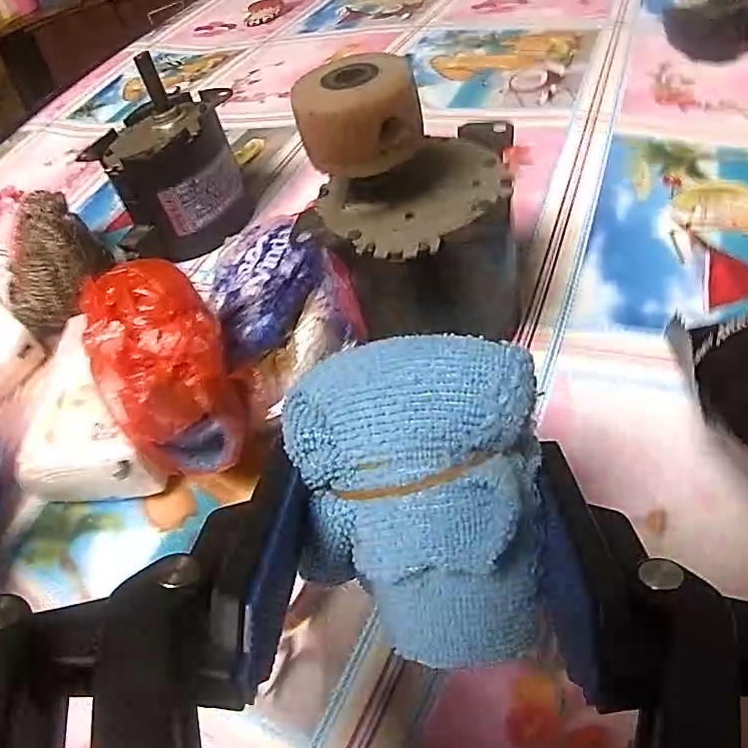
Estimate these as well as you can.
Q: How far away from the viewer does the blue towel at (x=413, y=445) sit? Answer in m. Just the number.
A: 0.096
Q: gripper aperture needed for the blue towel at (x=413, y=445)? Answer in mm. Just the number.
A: 39
